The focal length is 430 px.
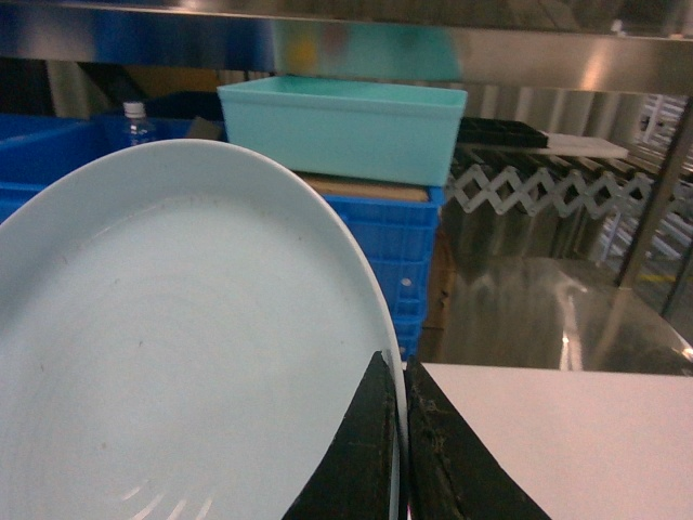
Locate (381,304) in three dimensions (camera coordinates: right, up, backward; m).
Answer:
(0.006, -0.008, -0.092)

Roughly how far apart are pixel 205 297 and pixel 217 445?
4.4 cm

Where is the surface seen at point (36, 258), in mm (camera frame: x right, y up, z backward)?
(-109, 4, -149)

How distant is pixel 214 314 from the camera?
13.1cm

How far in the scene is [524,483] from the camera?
0.429 m

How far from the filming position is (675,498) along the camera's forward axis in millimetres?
423

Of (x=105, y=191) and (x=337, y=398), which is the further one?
(x=105, y=191)

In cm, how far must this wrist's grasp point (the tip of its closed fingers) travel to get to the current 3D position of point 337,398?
1.8

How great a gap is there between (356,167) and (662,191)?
42.09 inches

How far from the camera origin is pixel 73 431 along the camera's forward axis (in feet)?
0.437

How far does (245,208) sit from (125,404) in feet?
0.231

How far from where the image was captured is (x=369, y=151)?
0.561 metres

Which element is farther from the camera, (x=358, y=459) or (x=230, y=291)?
(x=230, y=291)

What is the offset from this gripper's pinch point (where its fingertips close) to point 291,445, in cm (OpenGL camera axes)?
(-2.4, -2.2, -0.9)

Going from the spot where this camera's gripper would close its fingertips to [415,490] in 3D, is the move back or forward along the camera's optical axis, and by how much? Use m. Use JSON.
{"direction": "back", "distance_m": 0.021}

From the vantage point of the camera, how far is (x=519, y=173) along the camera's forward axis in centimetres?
145.2

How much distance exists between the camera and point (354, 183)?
59.2cm

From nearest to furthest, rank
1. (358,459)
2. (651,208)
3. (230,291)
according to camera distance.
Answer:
(358,459) → (230,291) → (651,208)

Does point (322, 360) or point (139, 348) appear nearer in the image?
point (322, 360)

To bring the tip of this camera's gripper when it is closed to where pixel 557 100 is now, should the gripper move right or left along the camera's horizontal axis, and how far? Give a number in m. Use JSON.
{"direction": "right", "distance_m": 0.938}

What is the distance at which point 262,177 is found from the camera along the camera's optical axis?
124 mm

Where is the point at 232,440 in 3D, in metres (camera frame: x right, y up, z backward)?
(-0.032, -0.046, -0.117)

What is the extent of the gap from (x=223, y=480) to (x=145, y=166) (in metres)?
0.098

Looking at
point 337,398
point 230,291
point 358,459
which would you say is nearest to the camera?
point 358,459

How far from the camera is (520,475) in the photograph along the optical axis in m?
0.438

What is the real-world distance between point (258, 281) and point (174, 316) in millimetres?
31

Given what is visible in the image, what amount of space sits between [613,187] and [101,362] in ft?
5.530
